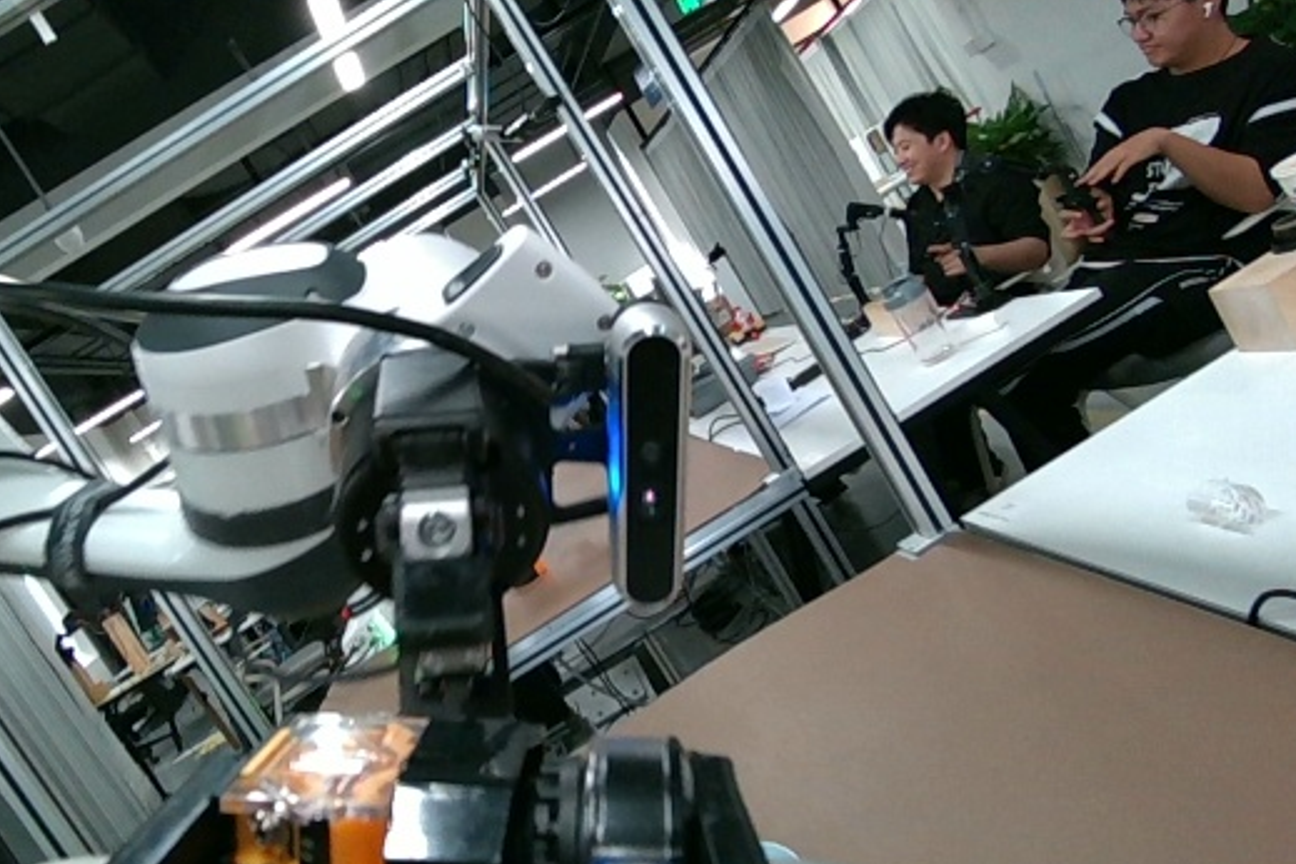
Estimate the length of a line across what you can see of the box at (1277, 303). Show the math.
True size: about 12.1 cm
Edges: (1266, 256), (1288, 349)
Size in pixels = sqrt((1288 - 1266)^2 + (349 - 256)^2) = 96 px
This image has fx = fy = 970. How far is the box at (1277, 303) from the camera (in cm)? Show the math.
Depth = focal length * true size / size in pixels = 970 * 12.1 / 96 = 122.3 cm
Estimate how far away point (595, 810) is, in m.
0.134
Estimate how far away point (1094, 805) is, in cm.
67.7
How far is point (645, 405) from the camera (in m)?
0.324
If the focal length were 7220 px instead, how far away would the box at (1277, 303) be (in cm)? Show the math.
Depth = focal length * true size / size in pixels = 7220 * 12.1 / 96 = 910.0 cm
